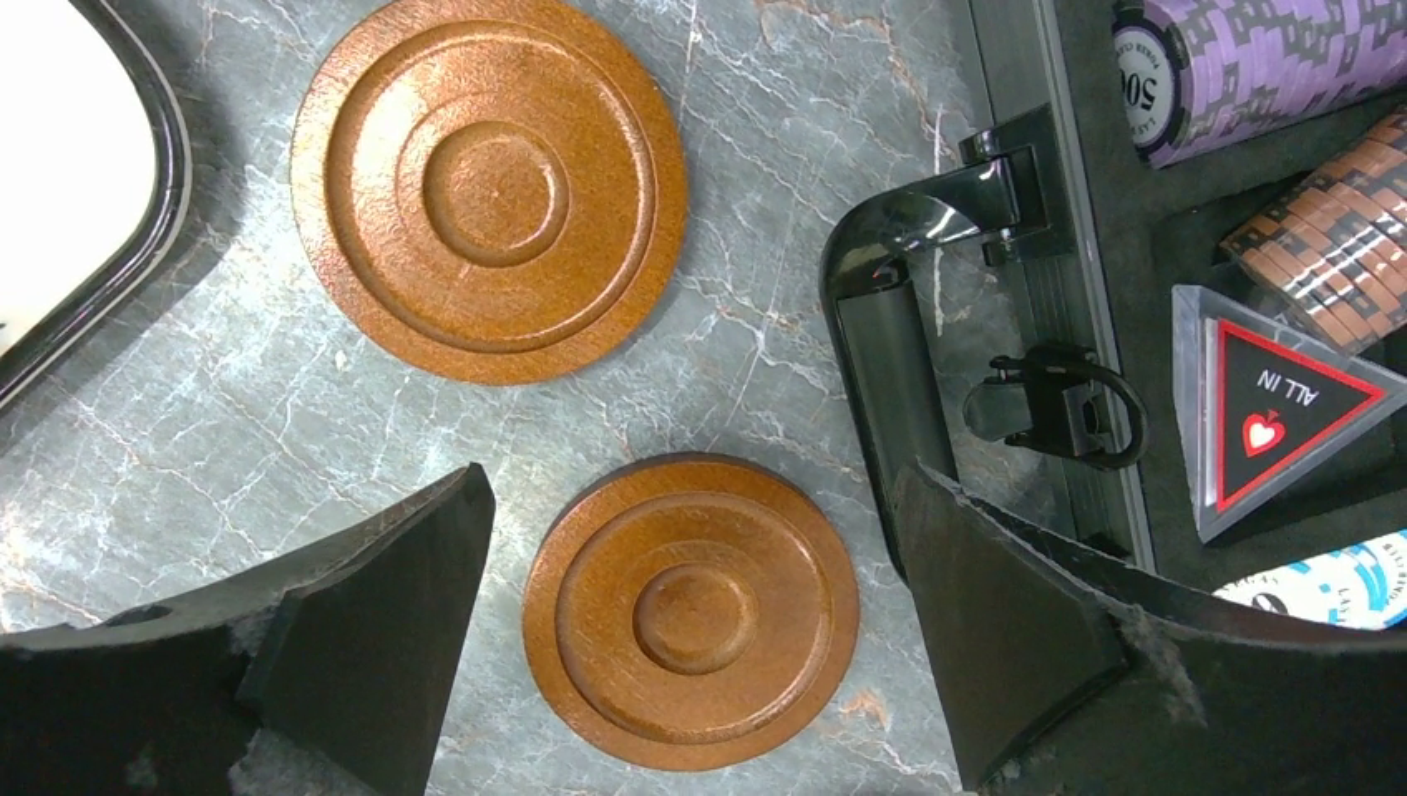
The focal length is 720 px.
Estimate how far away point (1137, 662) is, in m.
0.07
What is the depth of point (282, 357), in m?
0.22
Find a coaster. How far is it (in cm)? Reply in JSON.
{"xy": [691, 601], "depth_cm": 23.5}
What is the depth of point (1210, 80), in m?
0.15
